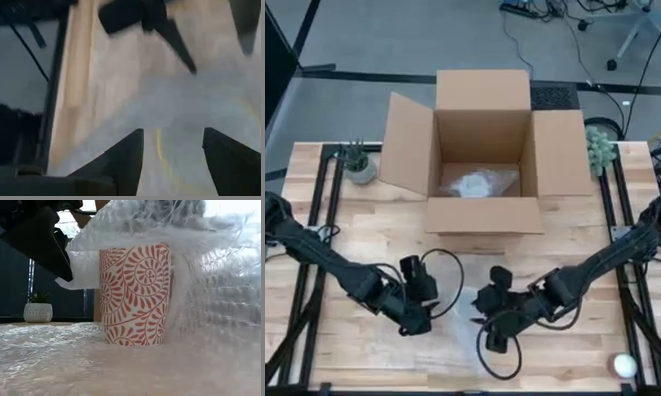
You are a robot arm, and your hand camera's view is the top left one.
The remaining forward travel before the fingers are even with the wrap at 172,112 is 17.2 centimeters.
